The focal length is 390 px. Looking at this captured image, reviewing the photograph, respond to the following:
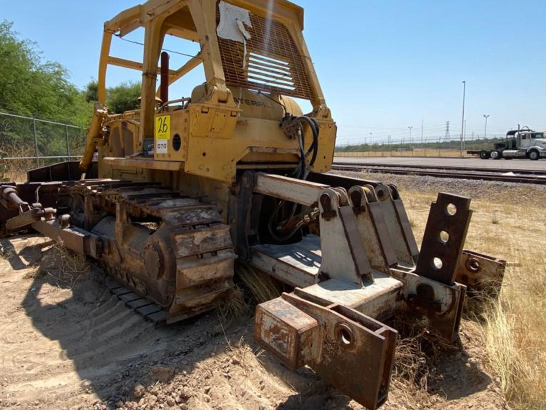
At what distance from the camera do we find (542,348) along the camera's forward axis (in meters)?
2.77

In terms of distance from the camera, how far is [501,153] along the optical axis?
104 ft

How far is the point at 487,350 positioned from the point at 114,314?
313cm

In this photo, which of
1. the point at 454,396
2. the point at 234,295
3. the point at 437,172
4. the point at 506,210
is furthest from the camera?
the point at 437,172

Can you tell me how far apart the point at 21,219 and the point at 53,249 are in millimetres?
598

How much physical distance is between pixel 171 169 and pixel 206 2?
62.5 inches

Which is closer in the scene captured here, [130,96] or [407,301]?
[407,301]

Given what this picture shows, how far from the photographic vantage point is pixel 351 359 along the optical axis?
1.85m

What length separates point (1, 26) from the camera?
13.5 meters

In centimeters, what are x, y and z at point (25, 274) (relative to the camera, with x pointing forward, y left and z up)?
(473, 306, -85)

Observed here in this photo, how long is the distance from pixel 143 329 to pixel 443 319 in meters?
2.39

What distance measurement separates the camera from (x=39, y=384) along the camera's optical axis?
262cm

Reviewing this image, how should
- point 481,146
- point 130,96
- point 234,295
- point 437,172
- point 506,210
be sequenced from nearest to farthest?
point 234,295, point 506,210, point 437,172, point 130,96, point 481,146

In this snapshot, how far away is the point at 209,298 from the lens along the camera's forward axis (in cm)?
316

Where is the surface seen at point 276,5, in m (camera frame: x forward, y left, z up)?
(4.18, -0.03, 2.21)

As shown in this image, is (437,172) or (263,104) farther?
(437,172)

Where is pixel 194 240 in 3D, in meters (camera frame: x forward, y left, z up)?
(3.02, 0.62, -0.27)

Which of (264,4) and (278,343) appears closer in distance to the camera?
(278,343)

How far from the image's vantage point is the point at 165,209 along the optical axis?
125 inches

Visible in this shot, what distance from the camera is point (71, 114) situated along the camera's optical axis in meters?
17.3

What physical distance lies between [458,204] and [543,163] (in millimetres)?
26629

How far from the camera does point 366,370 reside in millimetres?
1791

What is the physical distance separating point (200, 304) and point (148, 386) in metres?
0.80
